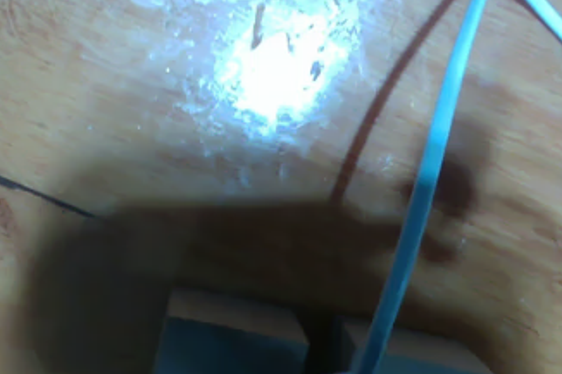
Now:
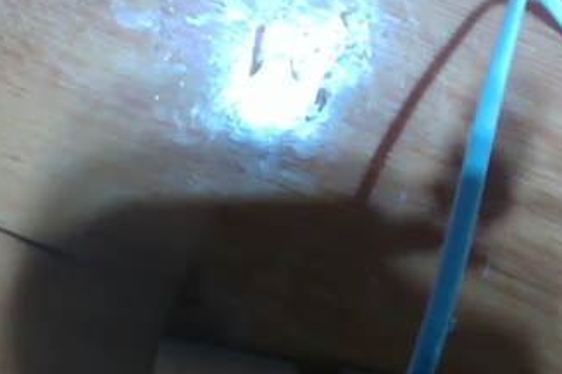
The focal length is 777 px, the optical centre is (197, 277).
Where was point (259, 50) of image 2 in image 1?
[259, 27]
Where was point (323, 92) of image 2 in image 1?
[317, 64]
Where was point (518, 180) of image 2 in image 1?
[491, 142]
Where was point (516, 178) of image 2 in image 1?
[489, 141]
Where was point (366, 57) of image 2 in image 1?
[355, 32]
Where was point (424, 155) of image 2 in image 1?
[408, 121]
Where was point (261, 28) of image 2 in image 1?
[261, 6]
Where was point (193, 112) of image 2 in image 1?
[201, 83]
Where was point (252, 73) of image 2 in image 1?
[253, 47]
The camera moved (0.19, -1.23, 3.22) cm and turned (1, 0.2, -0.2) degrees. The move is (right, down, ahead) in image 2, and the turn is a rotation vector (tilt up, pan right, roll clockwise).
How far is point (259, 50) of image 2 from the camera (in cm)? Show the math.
Same point in image 1: (259, 27)
Lens distortion: small
Corrected for the turn = (259, 27) rotated by (-1, -0.2, 0.2) degrees = (257, 42)
Shift in y = 42 - 50 = -8 px, too small to triangulate
Depth ≈ 26.0 cm
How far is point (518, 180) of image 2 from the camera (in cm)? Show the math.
Same point in image 1: (491, 142)
Lens distortion: small
Corrected for the turn = (491, 142) rotated by (-1, -0.2, 0.2) degrees = (488, 157)
Shift in x = 488 - 518 = -30 px
Pixels from centre = 488 - 197 = 291 px
Depth = (focal length * move right - pixels from centre * move ahead) / shift = (777 * 0.19 - 291 * 3.22) / (-30) = (147.63 - 937.02) / (-30) = -789.39 / (-30) = 26.3 cm
